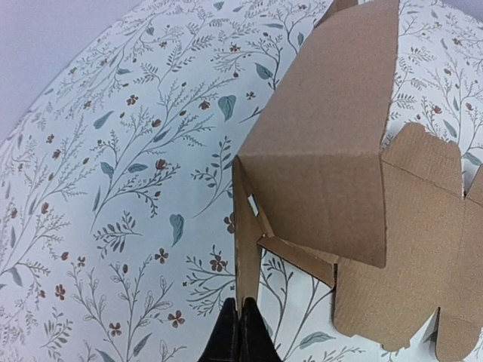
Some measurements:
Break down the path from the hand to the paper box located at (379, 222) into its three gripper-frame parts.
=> 4.6 cm right / 4.2 cm up / 0.0 cm back
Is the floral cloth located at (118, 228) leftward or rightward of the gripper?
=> Left
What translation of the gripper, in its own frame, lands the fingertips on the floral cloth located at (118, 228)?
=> 11.5 cm left / 5.0 cm down / 11.9 cm forward
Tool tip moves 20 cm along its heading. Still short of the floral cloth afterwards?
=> No
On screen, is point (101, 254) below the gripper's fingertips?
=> No
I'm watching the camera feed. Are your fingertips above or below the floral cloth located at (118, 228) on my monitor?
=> Below
